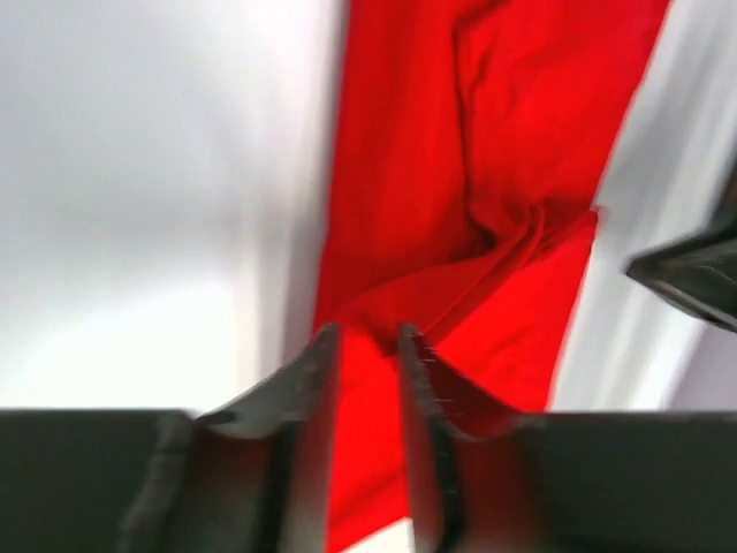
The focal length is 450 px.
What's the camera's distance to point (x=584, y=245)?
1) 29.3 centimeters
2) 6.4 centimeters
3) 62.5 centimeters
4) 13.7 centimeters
1)

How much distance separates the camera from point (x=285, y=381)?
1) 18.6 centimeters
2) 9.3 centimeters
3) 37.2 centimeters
2)

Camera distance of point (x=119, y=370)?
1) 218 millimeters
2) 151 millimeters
2)

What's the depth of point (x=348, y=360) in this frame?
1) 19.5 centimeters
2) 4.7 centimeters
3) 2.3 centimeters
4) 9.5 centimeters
1)

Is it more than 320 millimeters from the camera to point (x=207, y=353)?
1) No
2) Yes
1)

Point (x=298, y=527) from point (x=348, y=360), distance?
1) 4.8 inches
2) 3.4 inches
1)

